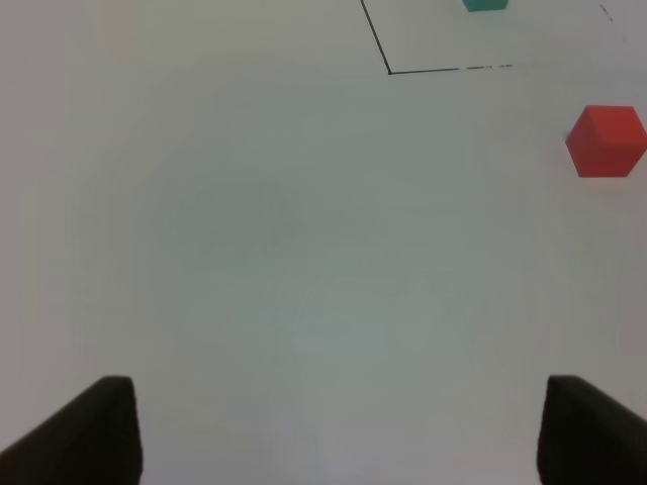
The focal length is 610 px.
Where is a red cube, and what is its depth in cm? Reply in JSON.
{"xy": [608, 138], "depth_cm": 37.6}
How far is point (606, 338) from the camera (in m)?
0.327
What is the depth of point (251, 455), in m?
0.279
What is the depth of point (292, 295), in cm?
32.7
